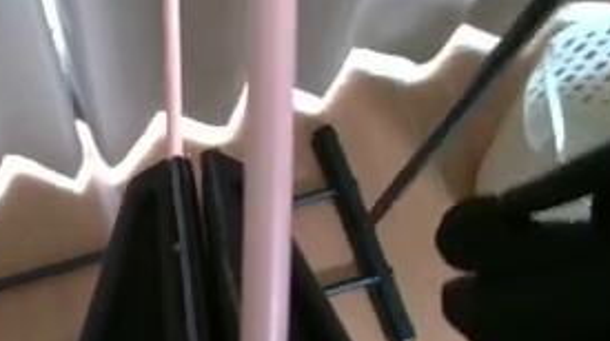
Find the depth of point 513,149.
1.16 m.
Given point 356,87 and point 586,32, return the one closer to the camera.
Point 586,32.
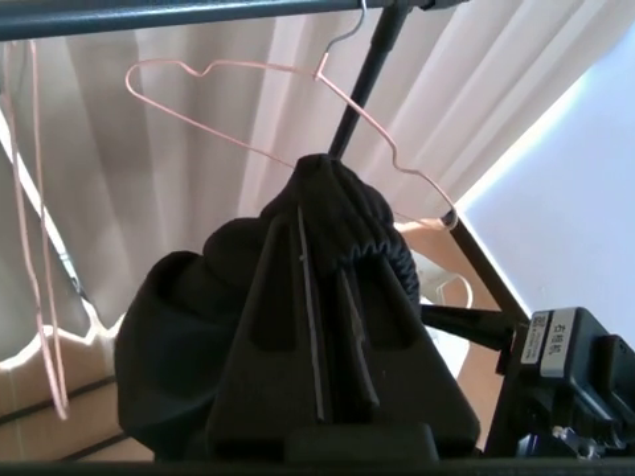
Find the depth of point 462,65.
1.01 m.
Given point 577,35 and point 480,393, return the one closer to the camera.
Point 577,35.
